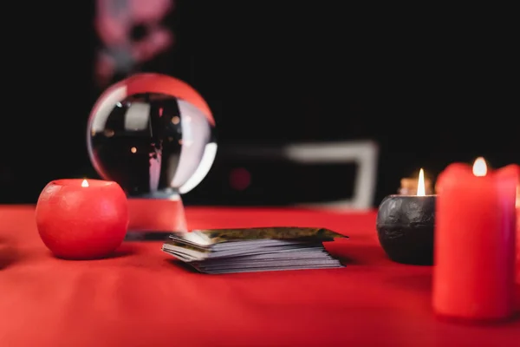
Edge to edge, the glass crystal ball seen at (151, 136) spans 0.112 m.
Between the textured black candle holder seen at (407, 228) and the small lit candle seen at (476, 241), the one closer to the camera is the small lit candle.
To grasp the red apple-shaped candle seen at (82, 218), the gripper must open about 0.068 m.
